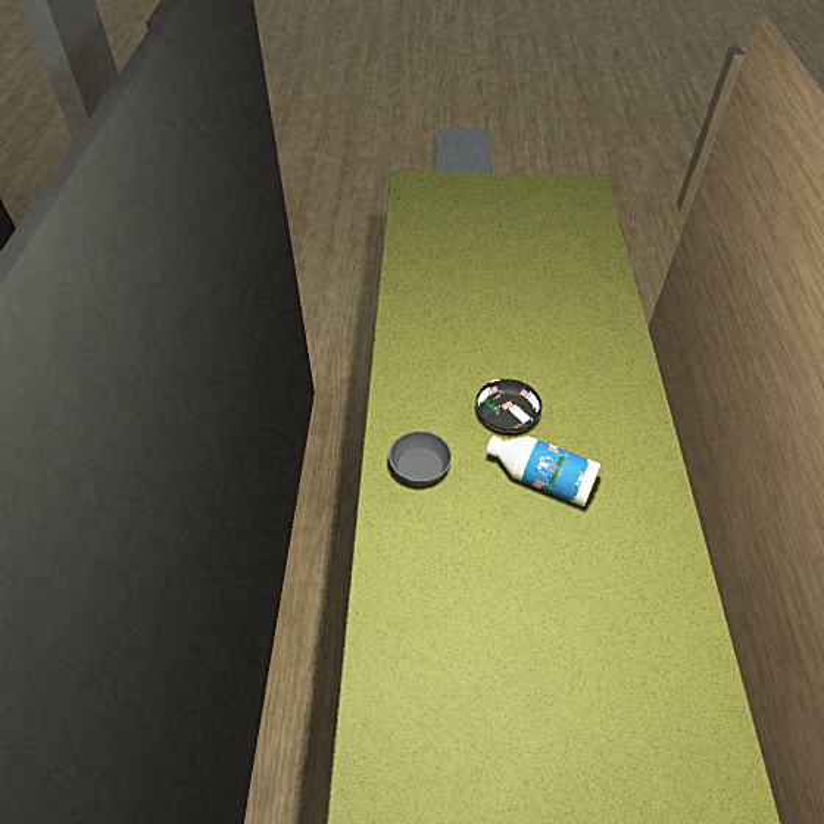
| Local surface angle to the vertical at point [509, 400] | 88 deg |
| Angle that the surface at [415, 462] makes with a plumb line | 90 deg |
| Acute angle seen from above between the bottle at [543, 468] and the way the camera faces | 63 deg |
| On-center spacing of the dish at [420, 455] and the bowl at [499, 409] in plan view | 18 centimetres |
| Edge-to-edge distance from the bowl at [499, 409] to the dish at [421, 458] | 8 centimetres |
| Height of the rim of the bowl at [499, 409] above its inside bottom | 2 centimetres |
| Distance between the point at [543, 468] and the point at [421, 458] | 20 centimetres |
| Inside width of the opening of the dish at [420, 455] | 9 centimetres |
